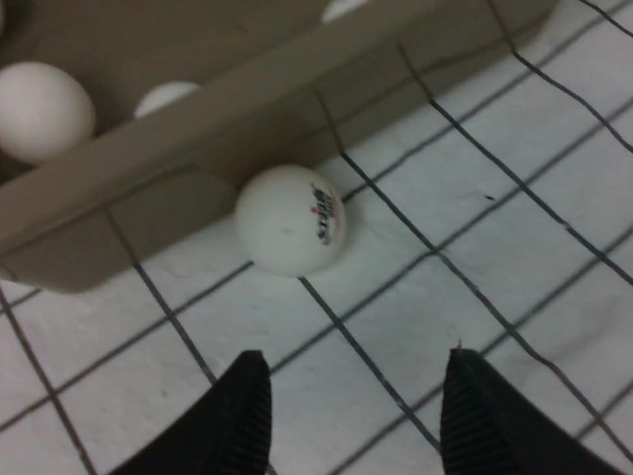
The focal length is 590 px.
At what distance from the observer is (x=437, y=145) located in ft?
0.821

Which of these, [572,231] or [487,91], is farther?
[487,91]

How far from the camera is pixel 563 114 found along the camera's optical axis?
0.833 ft

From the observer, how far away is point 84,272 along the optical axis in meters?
0.212

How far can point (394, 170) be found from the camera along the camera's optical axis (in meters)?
0.246

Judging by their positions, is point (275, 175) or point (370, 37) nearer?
point (370, 37)

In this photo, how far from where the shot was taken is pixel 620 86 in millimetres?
259

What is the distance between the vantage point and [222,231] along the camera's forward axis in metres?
0.238

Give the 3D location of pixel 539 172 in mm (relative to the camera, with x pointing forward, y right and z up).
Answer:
(241, 91, 27)

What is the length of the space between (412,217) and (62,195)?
133mm

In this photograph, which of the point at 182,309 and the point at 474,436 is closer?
the point at 474,436

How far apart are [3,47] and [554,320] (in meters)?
0.266

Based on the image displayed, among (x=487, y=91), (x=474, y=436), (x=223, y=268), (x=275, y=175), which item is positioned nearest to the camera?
(x=474, y=436)

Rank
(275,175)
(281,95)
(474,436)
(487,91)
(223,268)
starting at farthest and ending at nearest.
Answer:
1. (487,91)
2. (223,268)
3. (275,175)
4. (281,95)
5. (474,436)

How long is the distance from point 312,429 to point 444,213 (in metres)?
0.097

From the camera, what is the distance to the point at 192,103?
155mm

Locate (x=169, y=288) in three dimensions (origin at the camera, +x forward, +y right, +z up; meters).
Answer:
(0.228, -0.056, -0.019)

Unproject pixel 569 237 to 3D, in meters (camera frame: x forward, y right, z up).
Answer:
(0.227, 0.098, 0.000)

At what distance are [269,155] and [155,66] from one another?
0.301 ft

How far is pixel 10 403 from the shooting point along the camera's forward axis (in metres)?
0.212

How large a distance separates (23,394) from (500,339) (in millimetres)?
169

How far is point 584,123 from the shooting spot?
0.251m

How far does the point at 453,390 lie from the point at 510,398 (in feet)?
0.045
